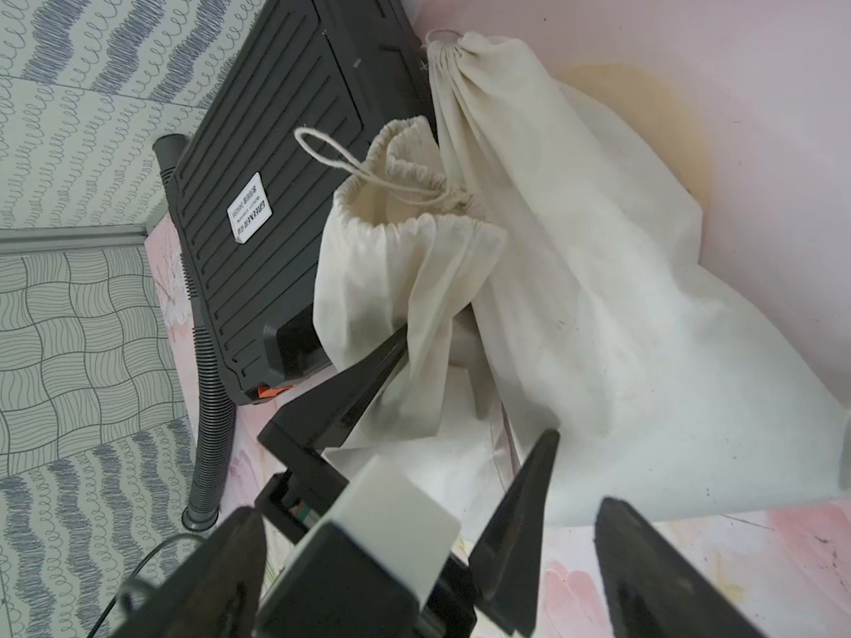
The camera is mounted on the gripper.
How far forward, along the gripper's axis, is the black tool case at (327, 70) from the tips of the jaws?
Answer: 28.5 cm.
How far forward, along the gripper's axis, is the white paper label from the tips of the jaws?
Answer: 32.9 cm.
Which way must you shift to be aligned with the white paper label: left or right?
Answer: Left.
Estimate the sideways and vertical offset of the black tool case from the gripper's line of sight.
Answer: Left 7.6 cm; up 7.8 cm.
